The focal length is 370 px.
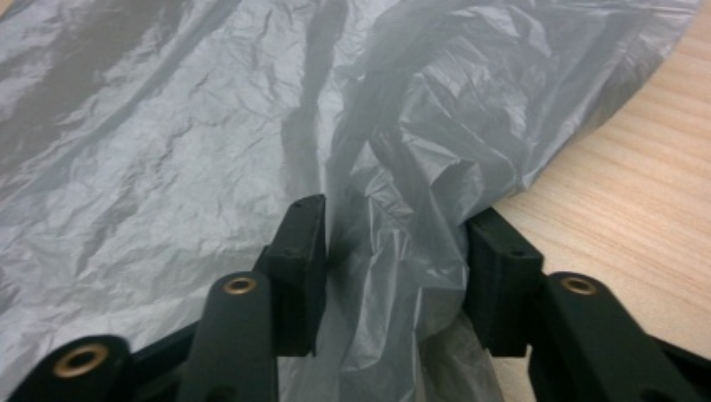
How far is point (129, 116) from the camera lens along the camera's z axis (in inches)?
6.78

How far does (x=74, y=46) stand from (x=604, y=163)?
252mm

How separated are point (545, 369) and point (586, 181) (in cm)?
8.6

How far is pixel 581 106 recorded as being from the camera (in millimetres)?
86

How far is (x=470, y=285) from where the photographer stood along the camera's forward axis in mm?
84

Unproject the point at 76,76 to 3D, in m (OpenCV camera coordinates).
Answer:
(-0.141, -0.063, 0.183)

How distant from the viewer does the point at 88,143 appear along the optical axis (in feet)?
0.552

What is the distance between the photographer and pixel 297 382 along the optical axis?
97 millimetres

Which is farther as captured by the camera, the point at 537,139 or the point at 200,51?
the point at 200,51

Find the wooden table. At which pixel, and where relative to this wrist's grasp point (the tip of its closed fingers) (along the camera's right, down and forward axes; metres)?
(636, 208), offset (0.087, -0.004, 0.011)

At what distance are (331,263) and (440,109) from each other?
0.171ft

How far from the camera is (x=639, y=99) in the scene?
14.3 centimetres

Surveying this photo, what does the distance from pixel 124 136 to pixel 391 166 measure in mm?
141

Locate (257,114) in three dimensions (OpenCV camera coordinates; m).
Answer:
(-0.044, -0.039, 0.165)

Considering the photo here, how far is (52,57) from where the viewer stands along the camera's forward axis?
185 mm

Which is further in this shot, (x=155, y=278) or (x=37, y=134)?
(x=37, y=134)

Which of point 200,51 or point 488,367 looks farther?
point 200,51

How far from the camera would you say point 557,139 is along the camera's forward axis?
0.085 meters
